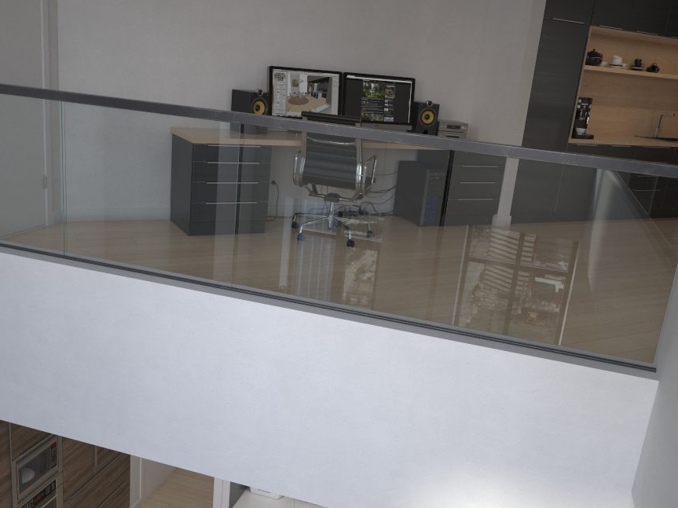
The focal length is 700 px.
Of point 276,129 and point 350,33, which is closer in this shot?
point 276,129

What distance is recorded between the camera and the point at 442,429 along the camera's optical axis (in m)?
3.32

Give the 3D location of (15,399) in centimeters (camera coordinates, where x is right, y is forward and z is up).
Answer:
(-190, 404, -85)

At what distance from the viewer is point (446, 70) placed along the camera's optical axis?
6650 millimetres

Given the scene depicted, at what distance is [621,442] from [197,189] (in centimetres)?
232

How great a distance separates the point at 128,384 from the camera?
12.4 ft

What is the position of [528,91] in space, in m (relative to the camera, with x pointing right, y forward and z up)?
(1.73, 6.42, 1.49)

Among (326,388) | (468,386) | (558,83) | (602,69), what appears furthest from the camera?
(602,69)

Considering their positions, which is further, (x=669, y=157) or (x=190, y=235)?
(x=669, y=157)

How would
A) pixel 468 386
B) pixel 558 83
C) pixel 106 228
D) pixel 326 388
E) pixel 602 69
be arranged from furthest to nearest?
pixel 602 69 → pixel 558 83 → pixel 106 228 → pixel 326 388 → pixel 468 386

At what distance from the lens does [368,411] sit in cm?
341

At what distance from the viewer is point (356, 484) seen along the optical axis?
3.53m

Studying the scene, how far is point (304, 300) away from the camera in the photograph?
3.48 metres

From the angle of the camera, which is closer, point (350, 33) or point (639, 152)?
point (350, 33)

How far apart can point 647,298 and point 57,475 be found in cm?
493

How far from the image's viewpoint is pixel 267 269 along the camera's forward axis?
350 cm

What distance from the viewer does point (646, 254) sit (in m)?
2.98

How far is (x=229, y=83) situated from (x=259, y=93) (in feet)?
1.05

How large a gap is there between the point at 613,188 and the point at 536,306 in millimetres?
612

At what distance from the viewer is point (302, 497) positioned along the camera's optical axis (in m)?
3.64

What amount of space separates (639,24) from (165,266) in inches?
216

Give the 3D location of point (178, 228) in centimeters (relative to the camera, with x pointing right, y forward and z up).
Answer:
(-83, 359, 13)

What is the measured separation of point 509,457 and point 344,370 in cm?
87
